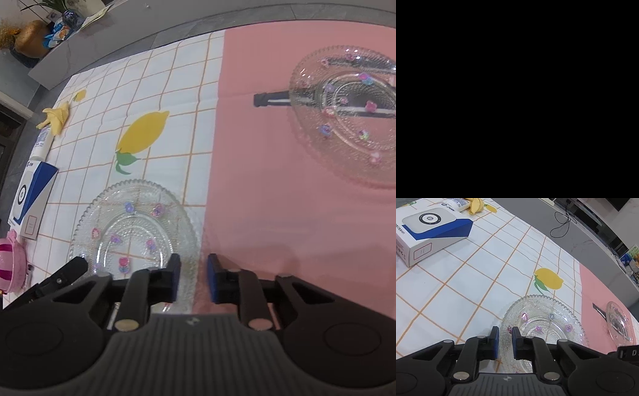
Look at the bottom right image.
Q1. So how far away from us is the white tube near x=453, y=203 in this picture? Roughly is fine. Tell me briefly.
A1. About 23 cm.

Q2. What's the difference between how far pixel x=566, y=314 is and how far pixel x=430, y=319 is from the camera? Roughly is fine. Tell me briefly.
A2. It's 8 cm deeper.

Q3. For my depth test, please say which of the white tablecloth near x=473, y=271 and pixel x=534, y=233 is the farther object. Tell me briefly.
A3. Pixel x=534, y=233 is further away.

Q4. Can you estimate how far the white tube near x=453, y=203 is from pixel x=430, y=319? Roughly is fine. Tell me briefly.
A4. It comes to 21 cm.

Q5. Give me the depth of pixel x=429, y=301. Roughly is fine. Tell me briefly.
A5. 15 cm from the camera.

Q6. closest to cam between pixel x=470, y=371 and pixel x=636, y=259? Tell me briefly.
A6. It looks like pixel x=470, y=371 is nearer.

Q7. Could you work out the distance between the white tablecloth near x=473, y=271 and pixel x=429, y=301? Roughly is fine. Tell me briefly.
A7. I'd say 7 cm.

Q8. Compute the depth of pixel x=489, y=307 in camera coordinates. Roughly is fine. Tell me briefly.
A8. It's about 18 cm away.

